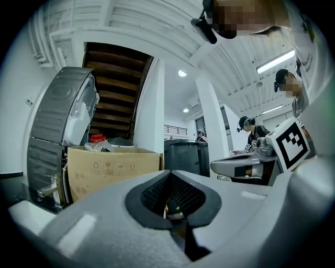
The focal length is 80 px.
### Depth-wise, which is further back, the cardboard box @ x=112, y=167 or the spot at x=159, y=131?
The spot at x=159, y=131.

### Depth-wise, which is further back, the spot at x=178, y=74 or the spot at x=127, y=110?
The spot at x=178, y=74.

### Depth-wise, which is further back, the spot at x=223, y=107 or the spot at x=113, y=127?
The spot at x=223, y=107.

